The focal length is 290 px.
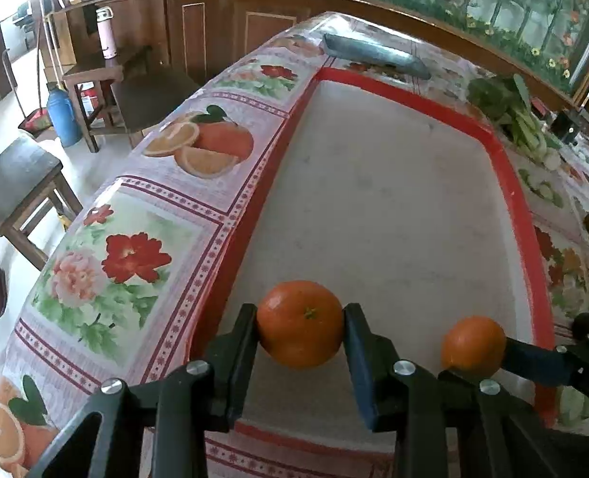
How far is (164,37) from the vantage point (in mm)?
979

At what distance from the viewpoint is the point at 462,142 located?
0.854 feet

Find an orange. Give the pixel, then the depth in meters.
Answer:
(299, 324), 0.100 meters

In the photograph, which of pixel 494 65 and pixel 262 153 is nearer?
pixel 262 153

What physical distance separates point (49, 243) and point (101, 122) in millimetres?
731

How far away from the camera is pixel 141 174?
177 millimetres

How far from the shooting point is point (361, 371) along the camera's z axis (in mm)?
80

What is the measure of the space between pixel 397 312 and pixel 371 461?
0.274 ft

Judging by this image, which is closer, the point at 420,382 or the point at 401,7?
the point at 420,382

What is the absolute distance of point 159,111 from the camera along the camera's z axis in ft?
2.307

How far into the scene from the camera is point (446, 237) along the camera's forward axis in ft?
0.622

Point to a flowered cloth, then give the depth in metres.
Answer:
(123, 261), 0.144 metres

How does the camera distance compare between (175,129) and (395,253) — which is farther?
(175,129)

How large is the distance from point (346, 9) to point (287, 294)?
1.239 m

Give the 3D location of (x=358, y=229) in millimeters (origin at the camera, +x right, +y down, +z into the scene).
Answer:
(41, -6, 182)

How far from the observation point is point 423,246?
0.182m

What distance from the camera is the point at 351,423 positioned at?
0.388 ft

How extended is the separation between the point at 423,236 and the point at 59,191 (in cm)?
82.0

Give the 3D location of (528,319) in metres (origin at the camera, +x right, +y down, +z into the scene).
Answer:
(0.163, 0.057, 0.150)
